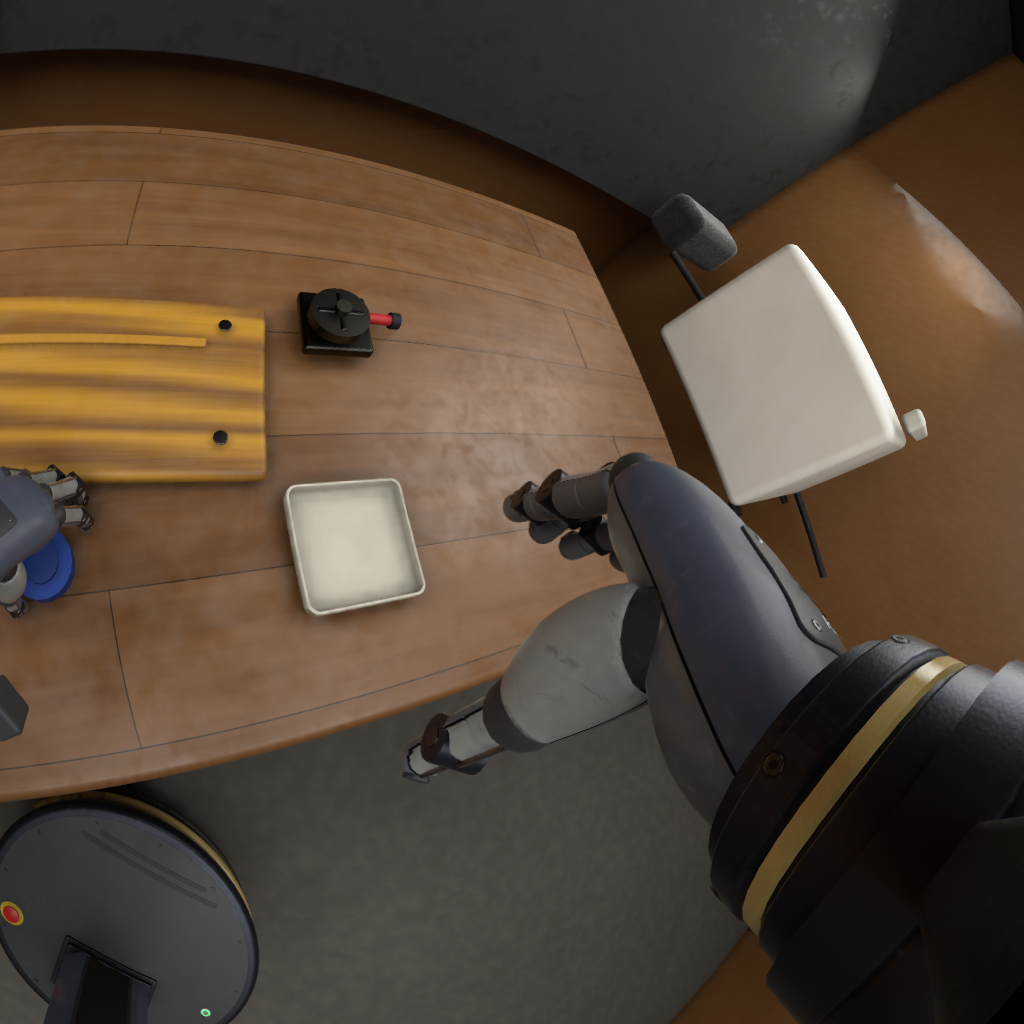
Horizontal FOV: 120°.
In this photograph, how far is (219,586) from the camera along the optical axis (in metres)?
0.392

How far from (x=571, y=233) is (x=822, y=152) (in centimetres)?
114.4

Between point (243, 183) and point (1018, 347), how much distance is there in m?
1.989

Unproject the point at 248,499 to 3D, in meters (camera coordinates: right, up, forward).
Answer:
(-0.260, 0.012, 0.436)

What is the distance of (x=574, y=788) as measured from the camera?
1390 mm

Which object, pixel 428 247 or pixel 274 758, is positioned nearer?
pixel 428 247

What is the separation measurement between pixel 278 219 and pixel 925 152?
1976 mm

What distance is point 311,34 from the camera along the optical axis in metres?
0.584

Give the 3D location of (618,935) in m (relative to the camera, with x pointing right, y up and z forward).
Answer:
(0.380, -1.511, 1.259)

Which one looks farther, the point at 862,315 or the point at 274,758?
the point at 862,315

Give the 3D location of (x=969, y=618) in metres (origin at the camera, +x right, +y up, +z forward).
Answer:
(1.489, -0.347, 1.073)

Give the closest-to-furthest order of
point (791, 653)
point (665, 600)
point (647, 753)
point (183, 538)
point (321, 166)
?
point (791, 653) < point (665, 600) < point (183, 538) < point (321, 166) < point (647, 753)

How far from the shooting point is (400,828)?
103.8 cm

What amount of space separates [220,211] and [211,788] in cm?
110.0

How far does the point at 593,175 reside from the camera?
1225 millimetres

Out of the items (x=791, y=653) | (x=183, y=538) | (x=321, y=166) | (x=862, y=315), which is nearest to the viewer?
(x=791, y=653)

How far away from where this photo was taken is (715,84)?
899 mm

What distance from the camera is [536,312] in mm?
836

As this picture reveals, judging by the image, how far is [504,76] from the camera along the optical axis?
0.827 metres

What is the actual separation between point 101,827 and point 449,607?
740mm

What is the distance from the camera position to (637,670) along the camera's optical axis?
0.093 m

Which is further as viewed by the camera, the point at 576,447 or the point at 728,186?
the point at 728,186

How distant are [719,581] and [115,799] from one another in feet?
3.374
